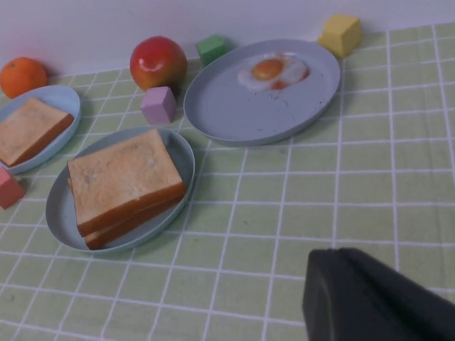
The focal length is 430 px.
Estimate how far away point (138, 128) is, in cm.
55.1
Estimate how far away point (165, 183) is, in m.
0.436
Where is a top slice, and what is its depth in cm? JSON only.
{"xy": [125, 179], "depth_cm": 45.9}
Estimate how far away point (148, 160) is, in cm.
47.2
